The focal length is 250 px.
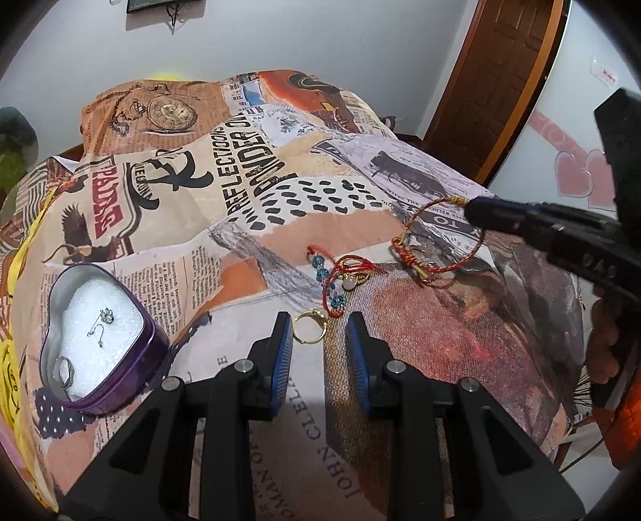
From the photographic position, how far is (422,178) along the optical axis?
0.308 m

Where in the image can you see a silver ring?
(63, 370)

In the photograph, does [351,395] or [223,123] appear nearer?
[351,395]

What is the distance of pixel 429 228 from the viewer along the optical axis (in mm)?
221

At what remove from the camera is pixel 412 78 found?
1452 mm

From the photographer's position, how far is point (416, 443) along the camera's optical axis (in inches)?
1.77

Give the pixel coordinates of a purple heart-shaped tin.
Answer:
(98, 341)

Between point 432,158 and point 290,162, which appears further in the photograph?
point 432,158

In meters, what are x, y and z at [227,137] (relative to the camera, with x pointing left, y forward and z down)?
(0.129, 0.291, -0.166)

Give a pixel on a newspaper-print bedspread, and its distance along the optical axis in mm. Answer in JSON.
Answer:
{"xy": [240, 168], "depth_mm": 253}

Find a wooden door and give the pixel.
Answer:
(512, 72)

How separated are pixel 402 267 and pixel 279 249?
0.082 metres

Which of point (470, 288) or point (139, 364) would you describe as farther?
point (470, 288)

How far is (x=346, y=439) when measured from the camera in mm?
79

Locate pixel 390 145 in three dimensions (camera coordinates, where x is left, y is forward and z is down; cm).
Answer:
(-11.4, 36.6, -18.7)

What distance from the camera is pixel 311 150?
0.245 meters

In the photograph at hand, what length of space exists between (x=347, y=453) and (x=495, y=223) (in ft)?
0.471

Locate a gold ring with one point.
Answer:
[308, 327]

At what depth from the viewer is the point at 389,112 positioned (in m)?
1.687

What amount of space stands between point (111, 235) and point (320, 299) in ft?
0.689

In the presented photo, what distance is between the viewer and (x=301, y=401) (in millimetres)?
93

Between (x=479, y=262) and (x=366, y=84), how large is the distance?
1.743m
